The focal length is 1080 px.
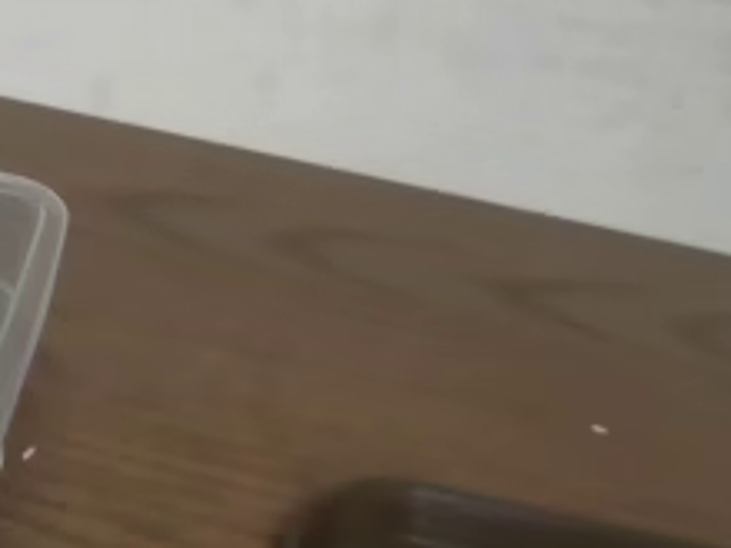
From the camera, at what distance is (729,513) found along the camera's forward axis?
17.71 inches

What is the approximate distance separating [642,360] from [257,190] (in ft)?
0.669

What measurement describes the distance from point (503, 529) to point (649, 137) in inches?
12.38

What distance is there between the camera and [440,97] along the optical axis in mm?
614

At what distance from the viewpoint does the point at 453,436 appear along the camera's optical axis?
0.436 meters

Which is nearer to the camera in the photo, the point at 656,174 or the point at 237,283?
the point at 237,283

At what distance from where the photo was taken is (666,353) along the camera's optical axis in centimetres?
55.0

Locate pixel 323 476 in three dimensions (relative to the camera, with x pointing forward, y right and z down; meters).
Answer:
(0.391, -0.016, 0.072)

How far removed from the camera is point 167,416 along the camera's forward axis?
1.288 feet

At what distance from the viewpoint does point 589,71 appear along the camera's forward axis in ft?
2.020

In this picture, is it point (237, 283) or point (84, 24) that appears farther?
point (84, 24)

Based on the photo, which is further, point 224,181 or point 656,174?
point 656,174

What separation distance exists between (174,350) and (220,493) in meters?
0.081

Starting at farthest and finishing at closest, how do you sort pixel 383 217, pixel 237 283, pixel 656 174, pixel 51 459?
pixel 656 174
pixel 383 217
pixel 237 283
pixel 51 459

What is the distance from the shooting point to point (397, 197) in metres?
0.618

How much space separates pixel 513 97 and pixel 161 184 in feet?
0.658

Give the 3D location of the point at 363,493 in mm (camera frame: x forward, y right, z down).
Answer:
(385, -2, 77)

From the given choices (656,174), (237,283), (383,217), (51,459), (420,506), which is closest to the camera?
(51,459)

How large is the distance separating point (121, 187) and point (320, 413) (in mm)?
181

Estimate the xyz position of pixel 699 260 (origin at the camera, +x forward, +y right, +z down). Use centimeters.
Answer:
(65.7, 18.1, -0.7)

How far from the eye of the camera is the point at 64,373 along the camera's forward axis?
39.4 centimetres

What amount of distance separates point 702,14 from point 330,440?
332mm

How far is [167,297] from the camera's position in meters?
0.462
